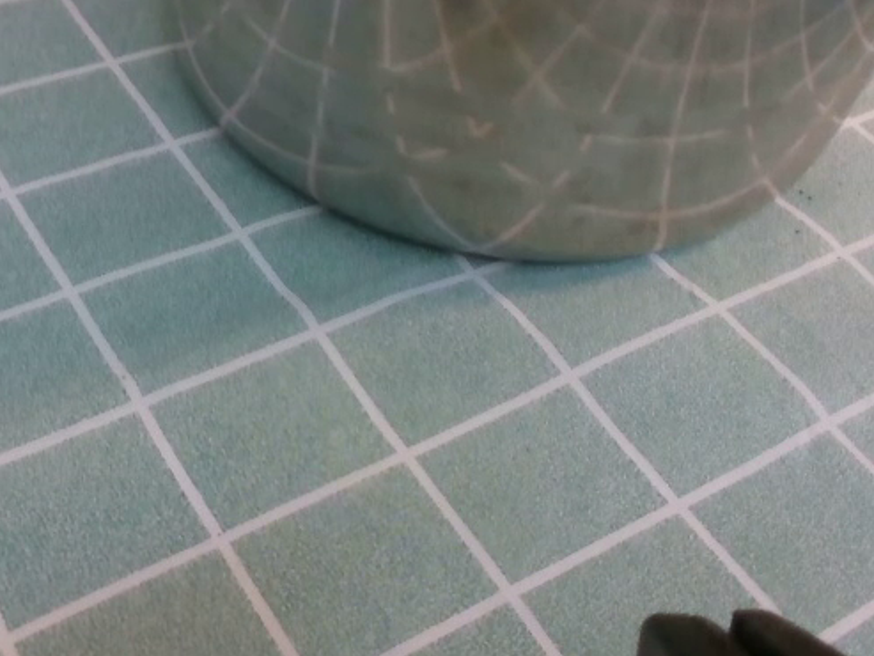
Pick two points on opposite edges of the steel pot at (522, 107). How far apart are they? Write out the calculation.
Real span ≈ 17.8 cm
Opposite edges: (217, 122), (842, 122)
Span in the image = 842 − 217 = 625 px
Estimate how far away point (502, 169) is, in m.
0.27
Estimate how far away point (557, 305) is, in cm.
29.3
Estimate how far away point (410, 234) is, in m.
0.30
